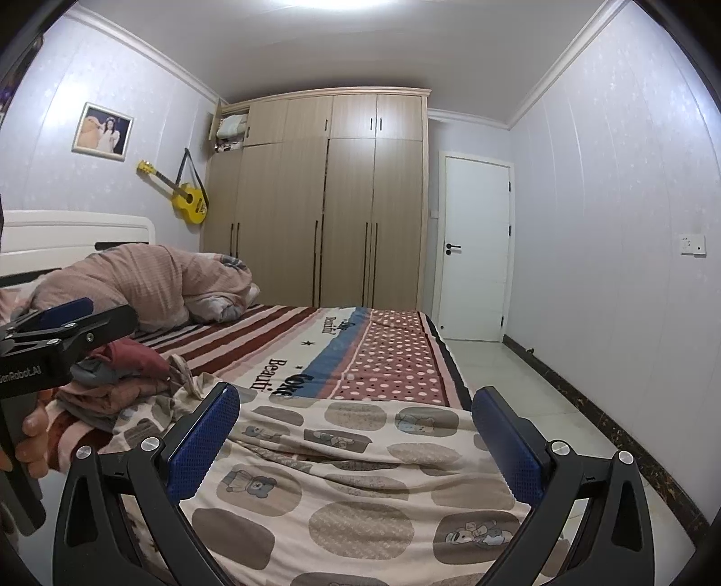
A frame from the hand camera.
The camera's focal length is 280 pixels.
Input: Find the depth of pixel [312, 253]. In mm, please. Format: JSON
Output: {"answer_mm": 2320}
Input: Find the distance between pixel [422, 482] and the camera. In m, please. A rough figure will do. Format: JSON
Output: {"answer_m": 0.29}
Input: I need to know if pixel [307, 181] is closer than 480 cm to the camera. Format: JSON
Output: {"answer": true}
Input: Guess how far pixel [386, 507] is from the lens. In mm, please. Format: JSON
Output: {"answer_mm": 260}
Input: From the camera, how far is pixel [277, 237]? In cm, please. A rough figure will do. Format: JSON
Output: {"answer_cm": 234}
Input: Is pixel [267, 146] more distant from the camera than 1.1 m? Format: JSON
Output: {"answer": true}
